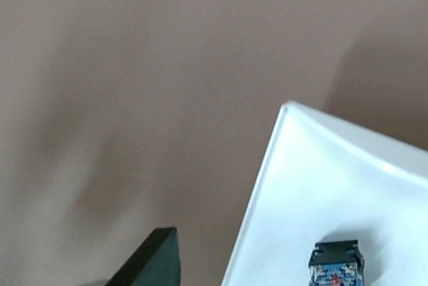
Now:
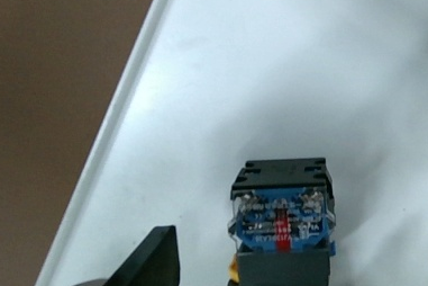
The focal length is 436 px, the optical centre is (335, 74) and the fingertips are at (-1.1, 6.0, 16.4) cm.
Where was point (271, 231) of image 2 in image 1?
[330, 285]
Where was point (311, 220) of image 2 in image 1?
[350, 279]
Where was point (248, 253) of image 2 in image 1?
out of view
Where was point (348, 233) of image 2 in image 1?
[375, 280]
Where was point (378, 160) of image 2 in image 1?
[387, 240]
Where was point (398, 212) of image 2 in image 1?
[402, 267]
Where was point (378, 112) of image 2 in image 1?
[383, 215]
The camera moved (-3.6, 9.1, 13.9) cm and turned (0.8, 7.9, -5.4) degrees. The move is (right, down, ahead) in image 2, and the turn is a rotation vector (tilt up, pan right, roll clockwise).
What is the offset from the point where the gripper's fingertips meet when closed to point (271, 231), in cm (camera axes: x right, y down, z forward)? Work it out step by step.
Match in image 1: (330, 285)
Lens distortion: small
Corrected for the turn = (330, 285) rotated by (-0.8, -7.9, 5.4) degrees = (249, 291)
Parallax in y = 291 - 231 = 60 px
Pixels from centre = 291 - 74 = 217 px
Depth = (focal length · move down - pixels from centre · move ahead) / parallax = (436 · 9.1 - 217 · 13.9) / 60 = (3967.6 - 3016.3) / 60 = 951.3 / 60 = 15.9 cm
Right of the camera = (x - centre x) · depth / focal length = (271 - 335) · 15.9 / 436 = -2.3 cm
Down from the camera = (y - centre y) · depth / focal length = (231 - 74) · 15.9 / 436 = 5.7 cm
From the fingertips = (right, down, depth) - fingertips = (-2.3, 5.7, 15.9) - (-1.1, 6.0, 16.4) = (-1.2, -0.3, -0.5) cm
Between the fingers? yes
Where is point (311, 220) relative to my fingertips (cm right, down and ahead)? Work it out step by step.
Match in image 1: (350, 279)
Lens distortion: small
Corrected for the turn = (350, 279) rotated by (-0.8, -7.9, 5.4) degrees = (270, 286)
Parallax in y = 286 - 220 = 66 px
Pixels from centre = 286 - 74 = 212 px
Depth = (focal length · move down - pixels from centre · move ahead) / parallax = (436 · 9.1 - 212 · 13.9) / 66 = (3967.6 - 2946.8) / 66 = 1020.8 / 66 = 15.5 cm
Right of the camera = (x - centre x) · depth / focal length = (311 - 335) · 15.5 / 436 = -0.9 cm
Down from the camera = (y - centre y) · depth / focal length = (220 - 74) · 15.5 / 436 = 5.2 cm
From the fingertips = (right, down, depth) - fingertips = (-0.9, 5.2, 15.5) - (-1.1, 6.0, 16.4) = (0.2, -0.8, -0.9) cm
Between the fingers? yes
